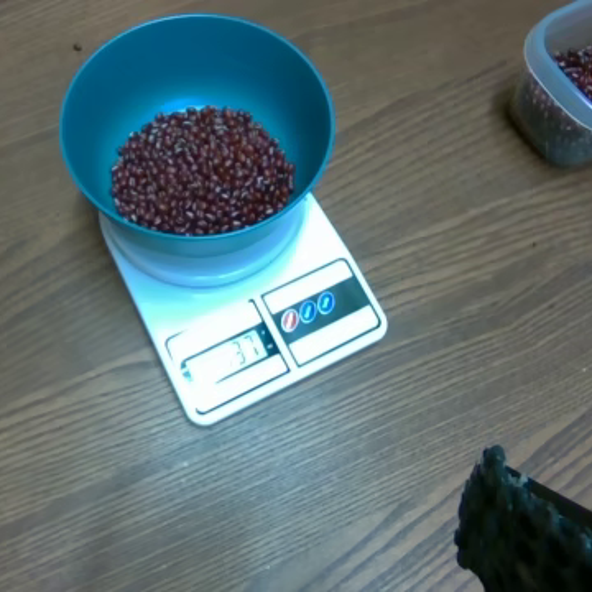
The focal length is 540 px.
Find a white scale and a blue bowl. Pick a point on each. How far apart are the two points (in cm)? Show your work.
White scale: pixel (262, 313), depth ≈ 36.7 cm
Blue bowl: pixel (193, 60), depth ≈ 37.7 cm
Offset in the image plane ≈ 18.5 cm
Depth offset = 37.7 - 36.7 = 1.0 cm
Total distance = √(offset in the image plane² + depth offset²) = √(18.5² + 1.0²) = 18.5 cm
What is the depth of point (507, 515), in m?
0.086
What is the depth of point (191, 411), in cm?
34.8
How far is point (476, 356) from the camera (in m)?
0.378
